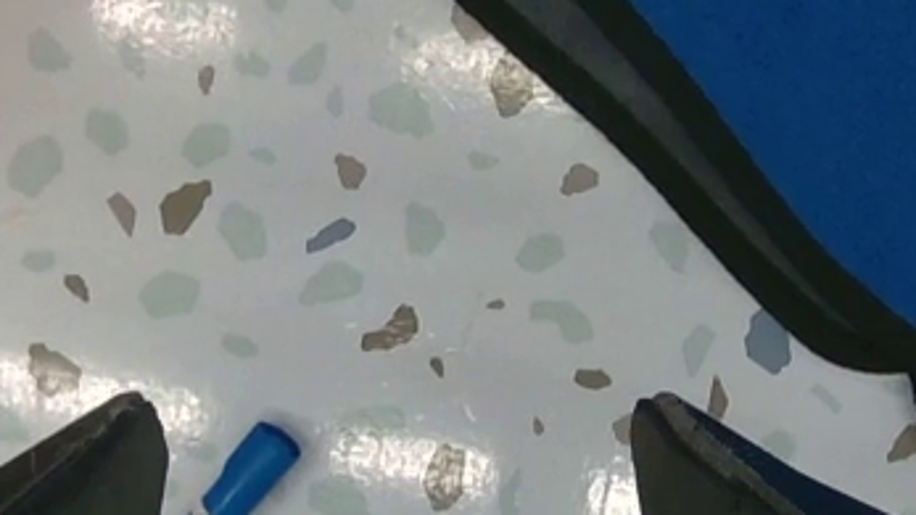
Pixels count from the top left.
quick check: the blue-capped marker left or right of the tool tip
left
